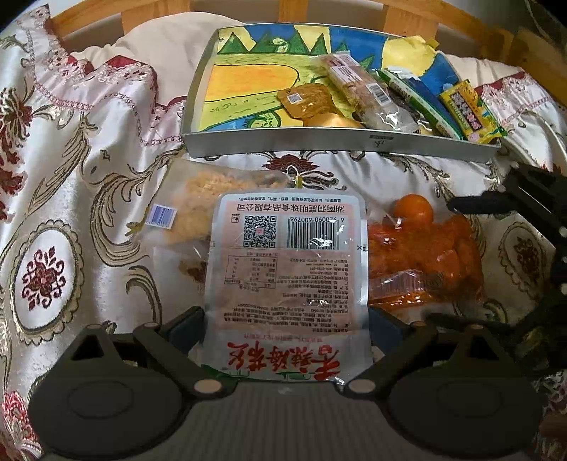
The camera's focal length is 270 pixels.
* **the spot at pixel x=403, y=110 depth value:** 24 cm.
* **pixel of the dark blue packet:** No dark blue packet visible.
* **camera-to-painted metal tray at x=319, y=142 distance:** 22 cm.
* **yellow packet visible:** Yes.
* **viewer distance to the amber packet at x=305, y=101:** 25 cm.
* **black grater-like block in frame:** No.
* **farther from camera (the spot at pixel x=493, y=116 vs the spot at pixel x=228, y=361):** The spot at pixel x=493, y=116.
